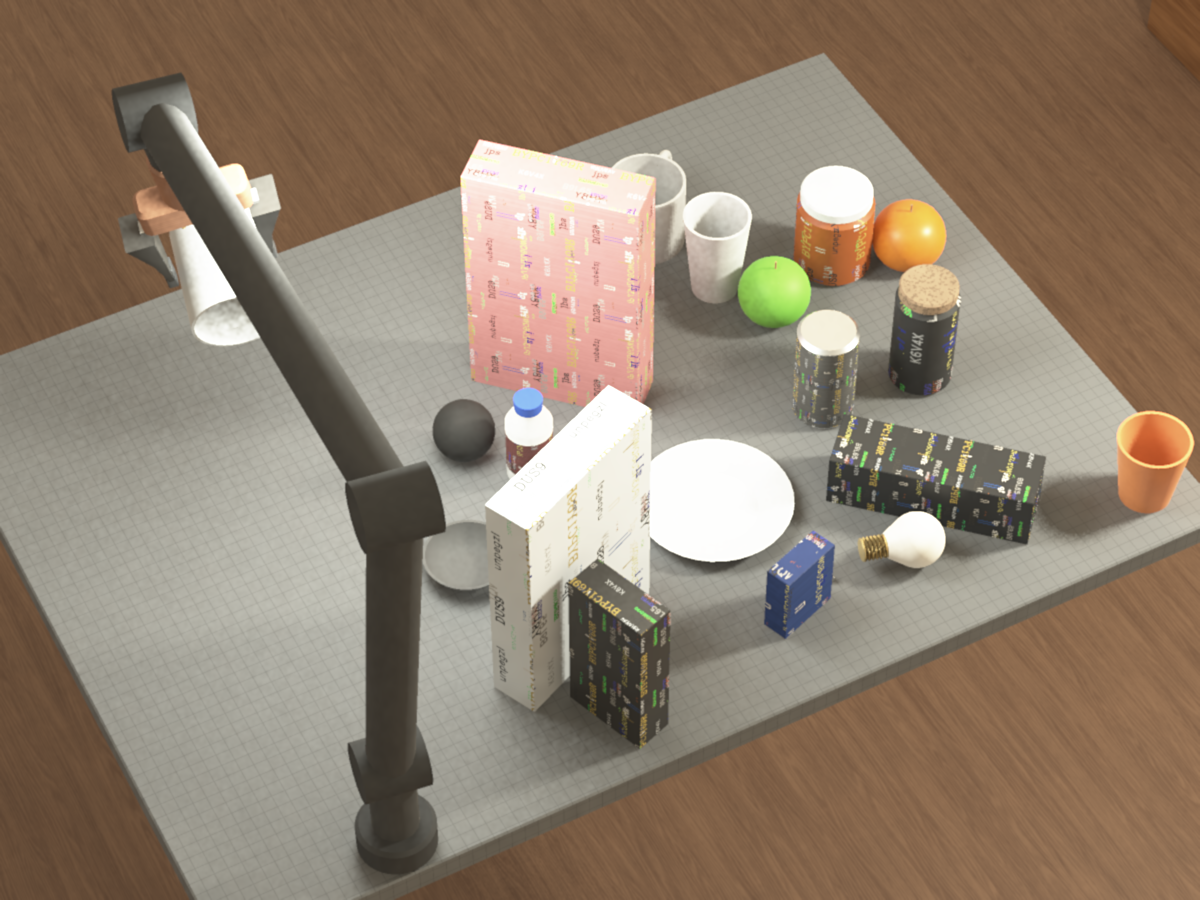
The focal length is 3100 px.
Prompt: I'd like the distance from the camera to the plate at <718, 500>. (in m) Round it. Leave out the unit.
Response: 3.2

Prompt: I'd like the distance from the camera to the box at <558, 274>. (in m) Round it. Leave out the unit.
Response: 3.2

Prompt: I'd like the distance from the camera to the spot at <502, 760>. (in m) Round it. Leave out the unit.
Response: 3.0

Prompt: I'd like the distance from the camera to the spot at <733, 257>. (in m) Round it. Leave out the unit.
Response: 3.4

